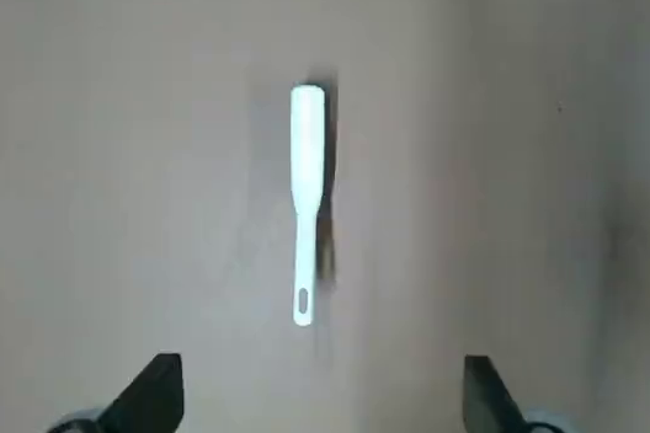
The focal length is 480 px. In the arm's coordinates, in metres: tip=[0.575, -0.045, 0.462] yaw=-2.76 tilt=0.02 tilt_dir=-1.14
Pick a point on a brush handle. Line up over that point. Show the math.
Brush handle: pixel (307, 223)
Spot straight below the gripper: (351, 210)
Gap right in the picture ≈ -0.052 m
Gap up in the picture ≈ -0.009 m
Picture right, in the arm's axes = (cos(yaw), sin(yaw)) = (cos(-2.76), sin(-2.76)) = (-0.928, -0.372)
Picture up, in the arm's axes = (-sin(yaw), cos(yaw)) = (0.372, -0.928)
Move = gap right × picture right + gap up × picture up = -0.052 × (-0.928, -0.372) + (-0.009) × (0.372, -0.928) = (0.045, 0.028) m
Goal = tip + move = (0.575, -0.045) + (0.045, 0.028) = (0.620, -0.017) m
Length of the move = √(0.045² + 0.028²) = 0.053 m
Lined up already (within 0.02 m)? 0.053 ≥ 0.02, so no
